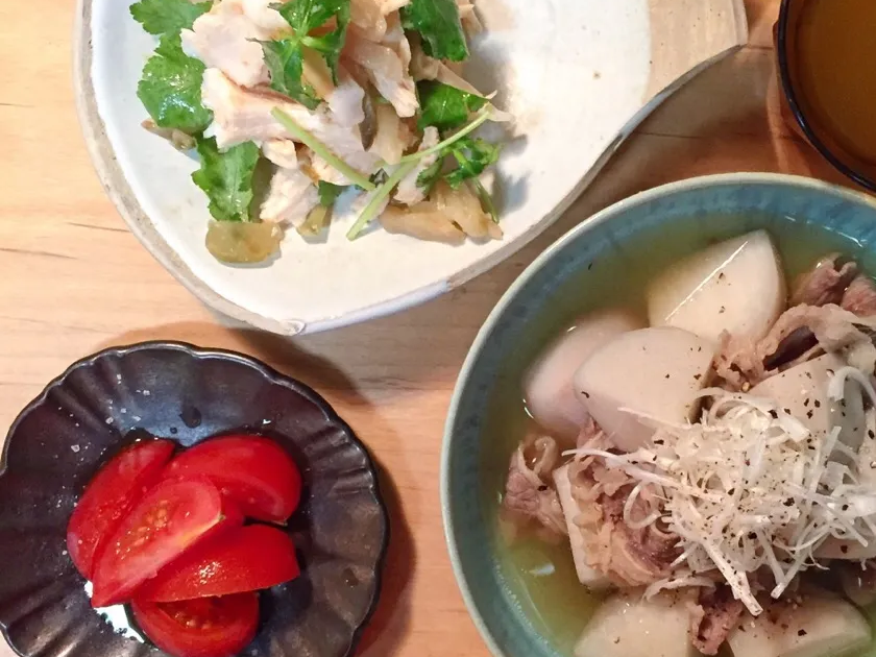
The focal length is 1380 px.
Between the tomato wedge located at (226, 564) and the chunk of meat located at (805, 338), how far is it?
Looks like 181 mm.
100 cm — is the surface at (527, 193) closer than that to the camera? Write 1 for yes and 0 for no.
1
